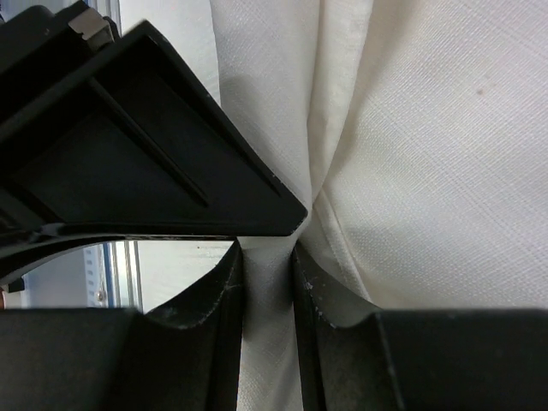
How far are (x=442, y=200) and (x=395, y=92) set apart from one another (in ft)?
0.135

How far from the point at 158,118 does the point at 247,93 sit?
35 mm

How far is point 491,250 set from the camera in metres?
0.099

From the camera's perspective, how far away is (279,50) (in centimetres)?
12.3

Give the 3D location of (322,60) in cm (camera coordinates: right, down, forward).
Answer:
(2.0, -5.9, 13.4)

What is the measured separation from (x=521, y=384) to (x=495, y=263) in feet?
0.268

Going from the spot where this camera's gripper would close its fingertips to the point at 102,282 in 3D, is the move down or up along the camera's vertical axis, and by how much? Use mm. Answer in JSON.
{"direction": "down", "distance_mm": 55}

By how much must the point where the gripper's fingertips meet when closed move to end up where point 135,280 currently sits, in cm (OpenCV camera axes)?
(-11.4, 4.2, 13.3)

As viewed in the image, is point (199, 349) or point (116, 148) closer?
point (199, 349)

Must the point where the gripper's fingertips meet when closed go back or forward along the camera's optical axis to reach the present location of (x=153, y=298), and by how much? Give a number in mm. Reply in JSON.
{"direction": "forward", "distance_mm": 113}

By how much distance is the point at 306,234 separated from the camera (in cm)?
14.6

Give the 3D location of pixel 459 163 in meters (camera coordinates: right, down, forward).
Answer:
(0.059, -0.014, 0.104)

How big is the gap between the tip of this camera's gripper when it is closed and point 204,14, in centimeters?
14.5

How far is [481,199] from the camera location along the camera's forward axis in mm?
100

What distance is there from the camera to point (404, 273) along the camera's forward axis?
11.8 centimetres

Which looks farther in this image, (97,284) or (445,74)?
(97,284)

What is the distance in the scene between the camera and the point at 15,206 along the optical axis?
86 mm

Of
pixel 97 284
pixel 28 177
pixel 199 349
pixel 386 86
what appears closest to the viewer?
pixel 199 349

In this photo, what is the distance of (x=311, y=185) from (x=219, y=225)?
47mm

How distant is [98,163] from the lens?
10.0cm

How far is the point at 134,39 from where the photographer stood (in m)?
0.092

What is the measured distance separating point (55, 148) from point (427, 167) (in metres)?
0.116

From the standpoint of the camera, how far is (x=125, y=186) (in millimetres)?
102

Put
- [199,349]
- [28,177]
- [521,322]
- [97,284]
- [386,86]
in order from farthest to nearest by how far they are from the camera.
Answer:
[97,284] > [386,86] > [28,177] > [199,349] > [521,322]

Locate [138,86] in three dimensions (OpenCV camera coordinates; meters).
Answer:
(-0.042, -0.038, 0.104)

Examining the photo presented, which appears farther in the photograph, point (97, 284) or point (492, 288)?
point (97, 284)

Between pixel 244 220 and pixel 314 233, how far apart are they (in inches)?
1.66
